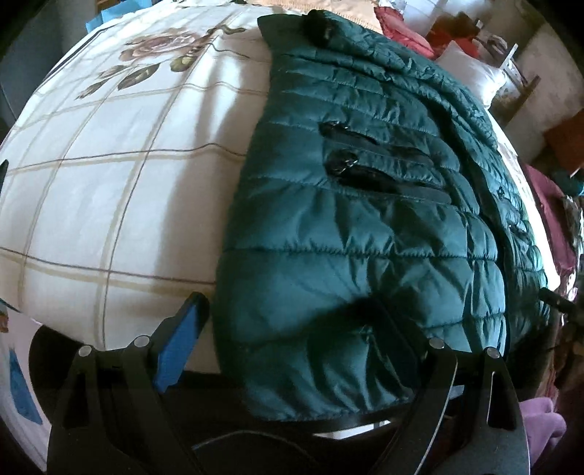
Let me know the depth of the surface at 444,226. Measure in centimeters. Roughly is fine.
I'd estimate 12 cm.

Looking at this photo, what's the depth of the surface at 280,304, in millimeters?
It's roughly 96 mm from the lens.

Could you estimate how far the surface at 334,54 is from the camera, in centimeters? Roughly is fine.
I'd say 20 cm.

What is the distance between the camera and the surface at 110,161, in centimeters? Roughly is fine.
13 cm.

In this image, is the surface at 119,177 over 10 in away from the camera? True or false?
False

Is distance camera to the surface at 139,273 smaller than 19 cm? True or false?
True

